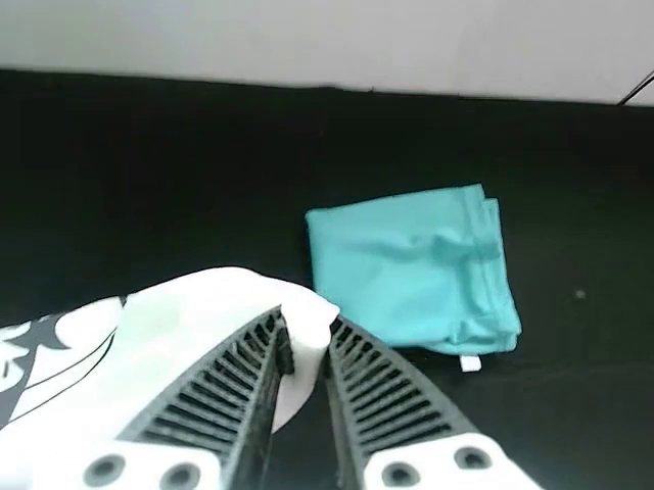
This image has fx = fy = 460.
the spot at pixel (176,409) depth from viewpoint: 3.6 inches
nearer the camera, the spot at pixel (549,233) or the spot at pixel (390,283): The spot at pixel (390,283)
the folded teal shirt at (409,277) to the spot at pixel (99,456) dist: 13.7 inches
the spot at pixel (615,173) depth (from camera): 19.9 inches
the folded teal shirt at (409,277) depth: 15.9 inches
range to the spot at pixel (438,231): 16.5 inches
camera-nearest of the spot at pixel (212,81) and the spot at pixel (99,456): The spot at pixel (99,456)
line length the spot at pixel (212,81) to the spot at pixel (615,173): 17.9 inches
